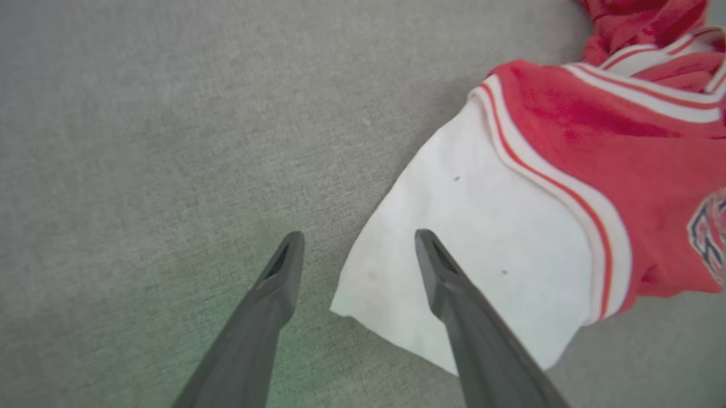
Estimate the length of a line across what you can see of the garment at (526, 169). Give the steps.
True size ~ 14.9 cm
Edge pixels: (508, 63), (559, 355)
Size in the image = sqrt((559 - 508)**2 + (355 - 63)**2) = 296 px
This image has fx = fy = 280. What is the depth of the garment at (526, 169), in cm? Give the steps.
Depth = focal length * true size / size in the image = 280 * 14.9 / 296 = 14.1 cm
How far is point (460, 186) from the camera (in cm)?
14.2
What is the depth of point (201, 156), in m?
0.135
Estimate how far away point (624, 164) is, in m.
0.135
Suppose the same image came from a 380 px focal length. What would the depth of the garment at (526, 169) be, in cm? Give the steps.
Depth = focal length * true size / size in the image = 380 * 14.9 / 296 = 19.1 cm
